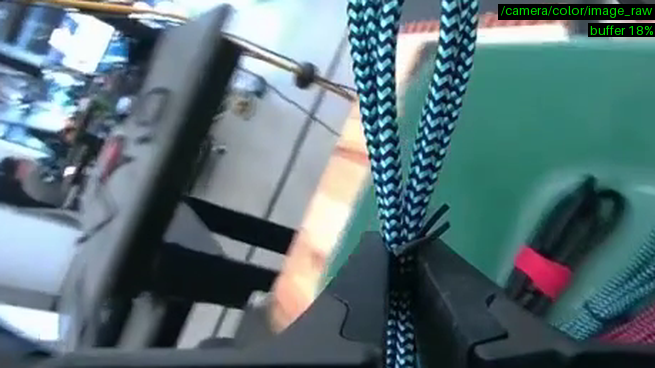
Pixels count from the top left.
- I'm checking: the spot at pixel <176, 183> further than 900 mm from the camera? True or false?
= false
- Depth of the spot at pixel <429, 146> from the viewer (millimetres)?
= 90
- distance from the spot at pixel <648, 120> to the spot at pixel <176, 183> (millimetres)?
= 571
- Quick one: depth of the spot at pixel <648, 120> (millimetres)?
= 192
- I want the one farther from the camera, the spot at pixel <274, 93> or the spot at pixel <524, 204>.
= spot at pixel <274, 93>
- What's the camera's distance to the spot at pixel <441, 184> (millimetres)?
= 260
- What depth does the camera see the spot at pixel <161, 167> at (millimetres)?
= 630
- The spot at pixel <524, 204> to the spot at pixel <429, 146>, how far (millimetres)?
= 218
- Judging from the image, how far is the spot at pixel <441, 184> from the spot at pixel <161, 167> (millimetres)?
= 466
